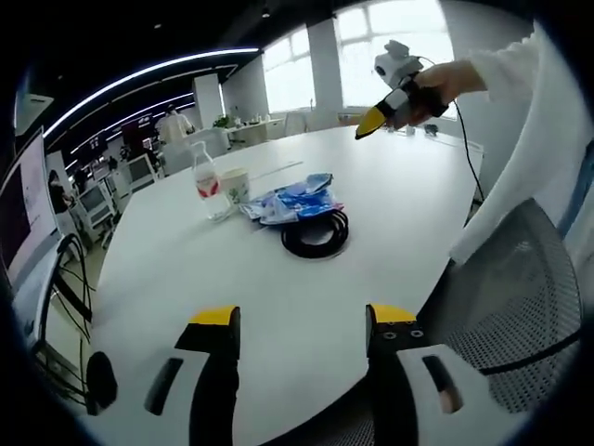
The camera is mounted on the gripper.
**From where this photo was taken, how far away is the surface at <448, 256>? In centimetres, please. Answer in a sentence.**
From the lens, the surface at <448, 256> is about 24cm away.

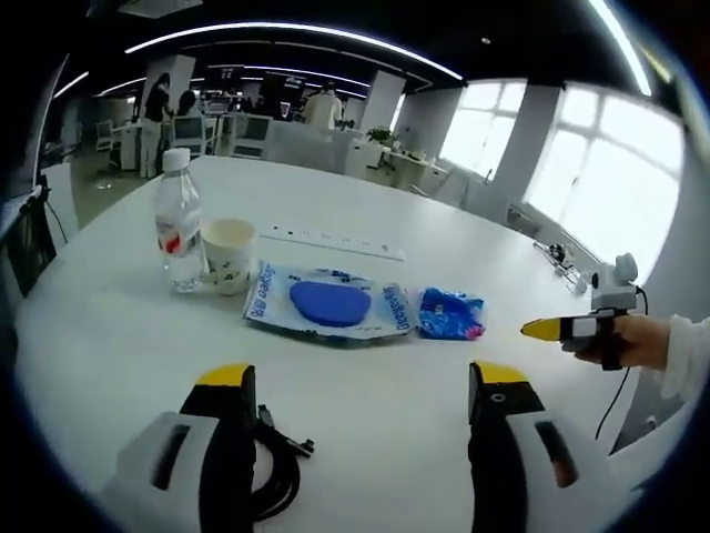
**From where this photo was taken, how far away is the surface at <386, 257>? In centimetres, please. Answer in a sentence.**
From the lens, the surface at <386, 257> is about 47cm away.

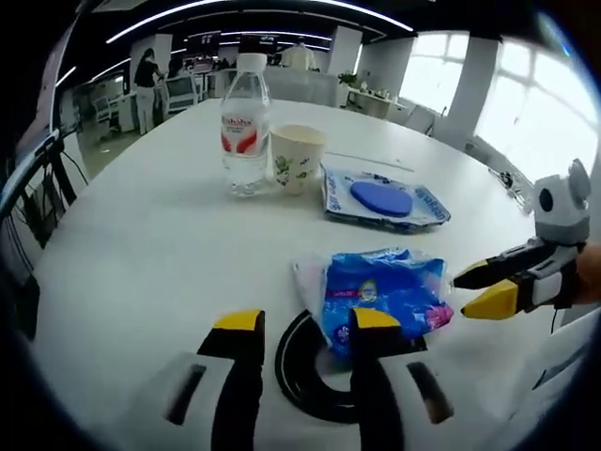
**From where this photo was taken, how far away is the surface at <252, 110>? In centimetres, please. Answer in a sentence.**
From the lens, the surface at <252, 110> is about 17cm away.

